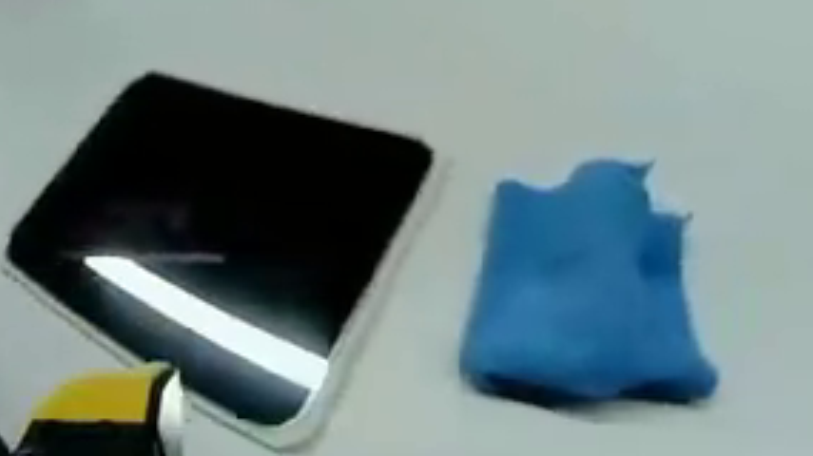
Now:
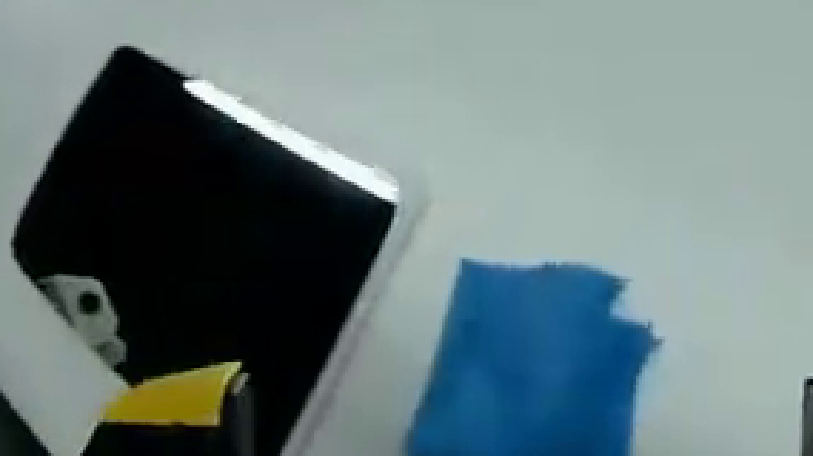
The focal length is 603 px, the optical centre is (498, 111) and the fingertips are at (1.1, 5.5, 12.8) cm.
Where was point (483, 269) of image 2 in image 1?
[520, 186]
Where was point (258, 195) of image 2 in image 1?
[292, 165]
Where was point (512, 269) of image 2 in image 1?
[545, 189]
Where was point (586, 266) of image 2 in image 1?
[609, 160]
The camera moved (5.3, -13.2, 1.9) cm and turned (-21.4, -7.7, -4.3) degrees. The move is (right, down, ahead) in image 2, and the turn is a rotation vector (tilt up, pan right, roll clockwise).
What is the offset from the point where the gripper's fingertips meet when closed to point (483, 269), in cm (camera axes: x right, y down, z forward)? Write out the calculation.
In image 1: (520, 186)
Lens distortion: small
Corrected for the turn = (520, 186) rotated by (21.4, 7.7, 4.3) degrees = (607, -39)
Parallax in y = -39 - 269 = -308 px
Pixels from centre = -39 - 111 = -150 px
Depth = (focal length * move down - pixels from centre * move ahead) / parallax = (603 * (-13.2) - (-150) * 1.9) / (-308) = (-7959.6 - (-285)) / (-308) = -7674.6 / (-308) = 24.9 cm
Right of the camera ≈ -0.6 cm
Down from the camera ≈ 6.7 cm
Offset = (right, down, depth) - fingertips = (-0.6, 6.7, 24.9) - (1.1, 5.5, 12.8) = (-1.7, 1.2, 12.1) cm
Is that point where the fingertips would close? no
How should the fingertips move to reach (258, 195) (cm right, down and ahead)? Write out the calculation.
In image 1: (292, 165)
Lens distortion: small
Corrected for the turn = (292, 165) rotated by (21.4, 7.7, 4.3) degrees = (378, -76)
Parallax in y = -76 - 195 = -271 px
Pixels from centre = -76 - 111 = -187 px
Depth = (focal length * move down - pixels from centre * move ahead) / parallax = (603 * (-13.2) - (-187) * 1.9) / (-271) = (-7959.6 - (-355.3)) / (-271) = -7604.3 / (-271) = 28.1 cm
Right of the camera ≈ -11.9 cm
Down from the camera ≈ 4.1 cm
Offset = (right, down, depth) - fingertips = (-11.9, 4.1, 28.1) - (1.1, 5.5, 12.8) = (-13.0, -1.4, 15.3) cm
Is that point where the fingertips would close? no
